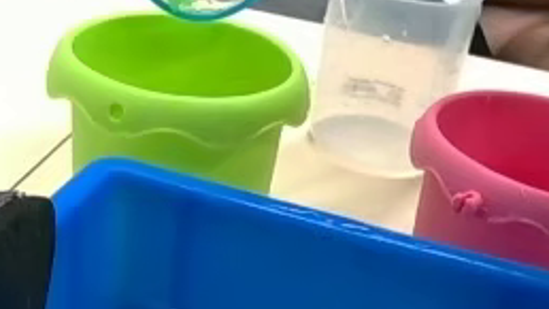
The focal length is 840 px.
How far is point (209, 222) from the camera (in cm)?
29.7
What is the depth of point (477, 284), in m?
0.280
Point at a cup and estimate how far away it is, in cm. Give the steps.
Location: (401, 13)
Endpoints: (322, 57), (459, 76)
Apparent span = sqrt((459 - 322)**2 + (76 - 57)**2) = 138 px
True span ~ 8.7 cm
Distance = focal length * true span / apparent span = 840 * 8.7 / 138 = 53.0 cm
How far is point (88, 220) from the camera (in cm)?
29.3
